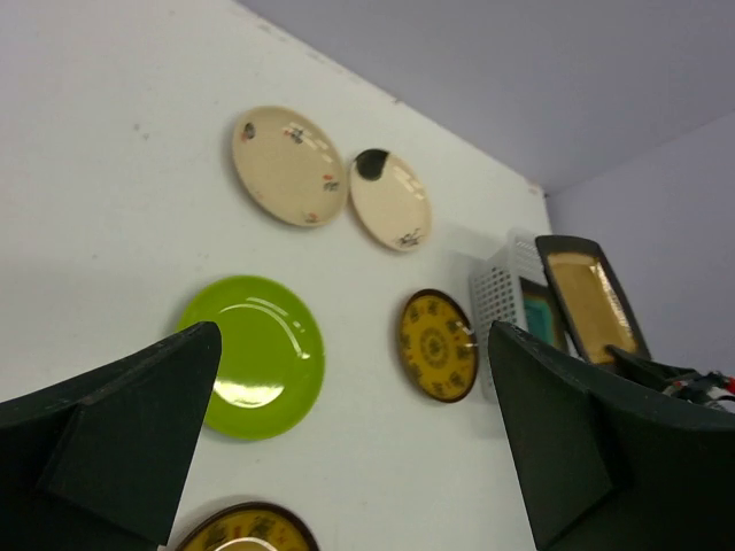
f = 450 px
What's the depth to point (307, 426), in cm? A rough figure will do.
Around 43 cm.
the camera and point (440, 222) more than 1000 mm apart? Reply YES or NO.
NO.
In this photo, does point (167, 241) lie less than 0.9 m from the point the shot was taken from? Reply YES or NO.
YES.
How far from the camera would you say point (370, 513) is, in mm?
Around 452 mm.
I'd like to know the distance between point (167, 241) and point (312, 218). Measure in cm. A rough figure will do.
Around 17 cm.
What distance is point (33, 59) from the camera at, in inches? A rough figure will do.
Around 14 in.
